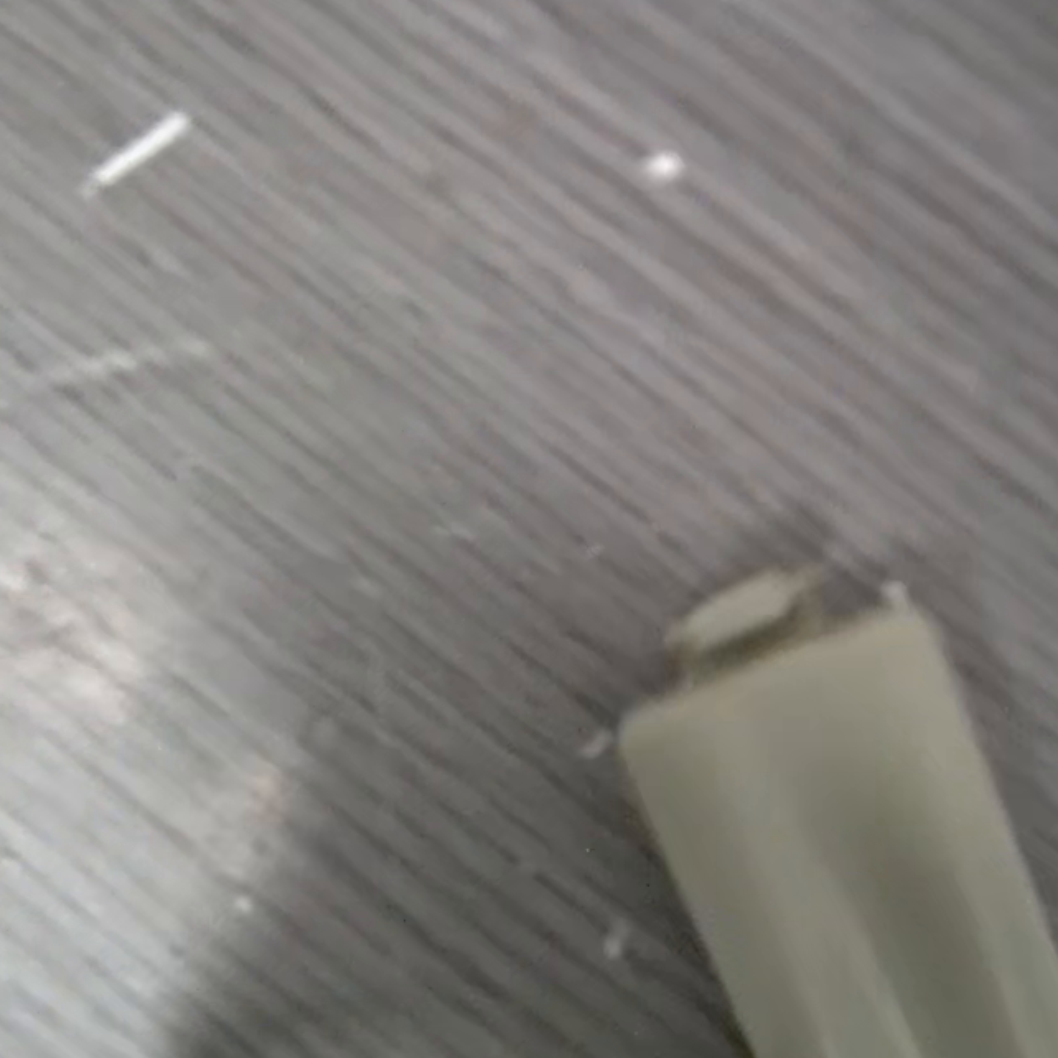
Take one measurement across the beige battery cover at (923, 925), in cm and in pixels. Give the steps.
Physical size ≈ 2.5 cm
Edge pixels: (730, 998), (1032, 884)
Size in pixels = √((1032 − 730)² + (998 − 884)²) = 323 px
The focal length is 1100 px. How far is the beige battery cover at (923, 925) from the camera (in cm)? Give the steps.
Depth = focal length × physical size ÷ size in pixels = 1100 × 2.5 ÷ 323 = 8.5 cm
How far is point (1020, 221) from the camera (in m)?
0.081
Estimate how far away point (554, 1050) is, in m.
0.097
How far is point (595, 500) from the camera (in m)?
0.089
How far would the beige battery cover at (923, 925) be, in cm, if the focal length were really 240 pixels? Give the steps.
Depth = focal length × physical size ÷ size in pixels = 240 × 2.5 ÷ 323 = 1.9 cm
